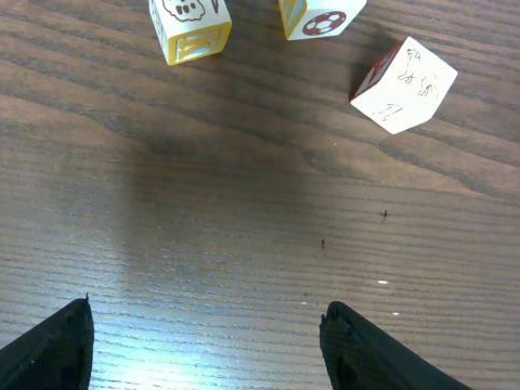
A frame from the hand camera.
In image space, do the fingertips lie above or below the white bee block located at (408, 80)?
Below

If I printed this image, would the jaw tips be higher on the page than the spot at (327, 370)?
Yes

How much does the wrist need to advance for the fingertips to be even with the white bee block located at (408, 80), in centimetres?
Roughly 9.9 cm

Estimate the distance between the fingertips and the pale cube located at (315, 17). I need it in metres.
Roughly 0.150 m

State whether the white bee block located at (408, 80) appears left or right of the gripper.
Right

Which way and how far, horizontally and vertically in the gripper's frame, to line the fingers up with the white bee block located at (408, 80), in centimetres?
9.4 cm right, 4.9 cm up

